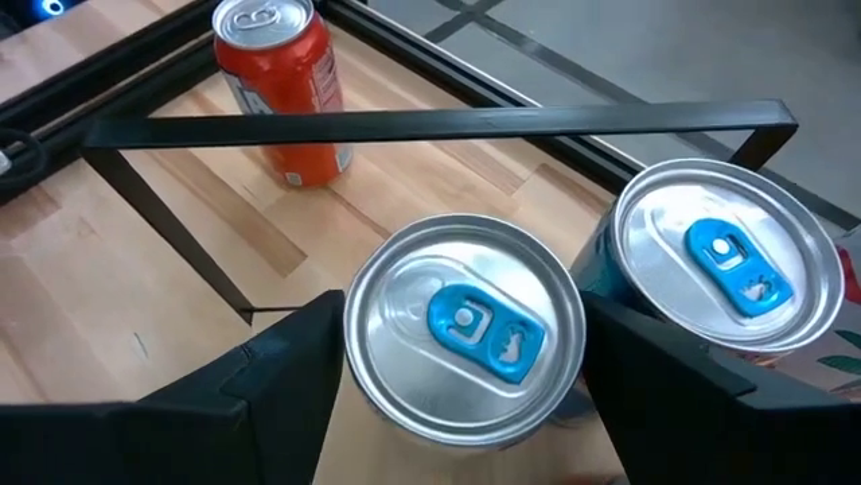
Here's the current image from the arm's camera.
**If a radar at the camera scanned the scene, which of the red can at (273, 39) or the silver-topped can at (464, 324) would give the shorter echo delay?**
the silver-topped can

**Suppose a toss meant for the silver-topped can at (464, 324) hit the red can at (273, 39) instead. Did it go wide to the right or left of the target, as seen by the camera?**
left

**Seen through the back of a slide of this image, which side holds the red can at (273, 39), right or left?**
right

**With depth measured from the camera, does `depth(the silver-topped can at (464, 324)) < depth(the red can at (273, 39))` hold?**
yes

